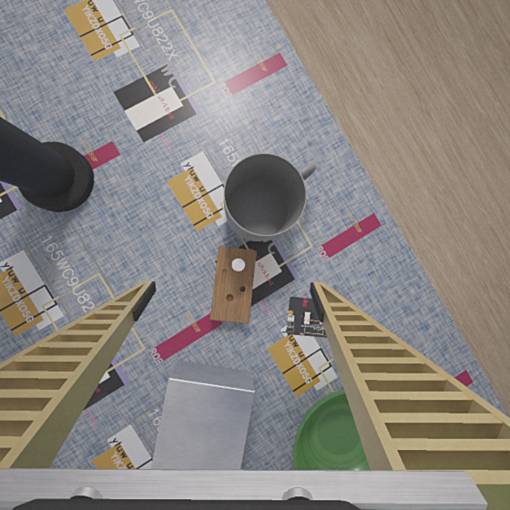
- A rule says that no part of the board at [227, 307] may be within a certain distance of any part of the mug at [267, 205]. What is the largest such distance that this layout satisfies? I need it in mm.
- 13 mm
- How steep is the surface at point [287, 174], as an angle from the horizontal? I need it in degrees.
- 89°
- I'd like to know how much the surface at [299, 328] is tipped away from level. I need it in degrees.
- 0°
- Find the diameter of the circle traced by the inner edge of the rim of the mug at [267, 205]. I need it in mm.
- 91 mm
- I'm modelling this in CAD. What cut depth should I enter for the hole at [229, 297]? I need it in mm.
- 6 mm
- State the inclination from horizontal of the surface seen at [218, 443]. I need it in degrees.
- 0°
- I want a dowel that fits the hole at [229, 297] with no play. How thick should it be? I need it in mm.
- 10 mm
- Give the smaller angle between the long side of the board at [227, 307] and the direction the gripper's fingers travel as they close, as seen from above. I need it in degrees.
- 84°
